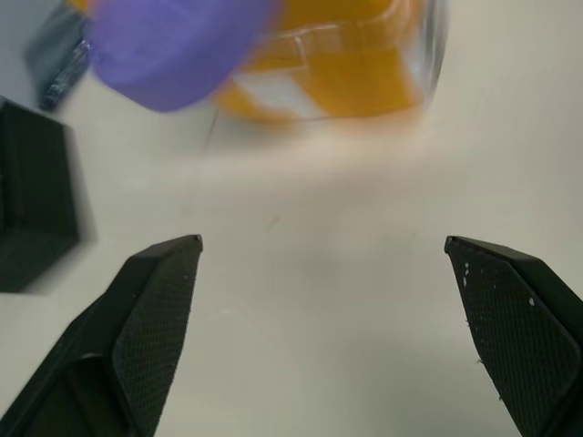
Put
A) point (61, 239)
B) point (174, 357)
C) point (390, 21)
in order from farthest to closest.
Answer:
point (61, 239)
point (390, 21)
point (174, 357)

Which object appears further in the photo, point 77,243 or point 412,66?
point 77,243

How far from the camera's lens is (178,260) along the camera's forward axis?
0.275 ft

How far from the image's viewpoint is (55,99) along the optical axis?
1.664ft

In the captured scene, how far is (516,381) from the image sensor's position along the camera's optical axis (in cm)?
7.1

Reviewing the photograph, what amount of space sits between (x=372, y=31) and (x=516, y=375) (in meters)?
0.14

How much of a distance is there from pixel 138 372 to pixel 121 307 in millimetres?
12

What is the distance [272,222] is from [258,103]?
3.25 inches

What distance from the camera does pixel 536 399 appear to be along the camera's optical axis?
2.58 inches

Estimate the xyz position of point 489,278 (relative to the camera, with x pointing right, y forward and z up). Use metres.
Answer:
(0.044, 0.081, -0.013)

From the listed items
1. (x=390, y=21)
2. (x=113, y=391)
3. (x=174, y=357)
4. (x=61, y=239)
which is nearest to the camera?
(x=113, y=391)

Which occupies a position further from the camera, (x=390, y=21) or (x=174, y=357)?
(x=390, y=21)

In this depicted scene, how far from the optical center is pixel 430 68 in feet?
0.68

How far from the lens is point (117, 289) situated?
0.219 ft

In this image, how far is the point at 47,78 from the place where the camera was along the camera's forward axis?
523 mm

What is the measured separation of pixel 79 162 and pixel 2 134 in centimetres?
8.6

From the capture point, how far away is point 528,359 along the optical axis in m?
0.07

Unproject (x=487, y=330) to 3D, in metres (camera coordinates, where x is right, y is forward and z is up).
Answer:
(0.045, 0.082, -0.025)

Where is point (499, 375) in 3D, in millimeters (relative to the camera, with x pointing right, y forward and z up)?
(45, 77, -34)

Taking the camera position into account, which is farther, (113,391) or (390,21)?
(390,21)

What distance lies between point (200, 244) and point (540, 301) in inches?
3.16

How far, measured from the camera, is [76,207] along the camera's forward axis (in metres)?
0.41

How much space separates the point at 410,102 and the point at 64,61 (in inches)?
20.27
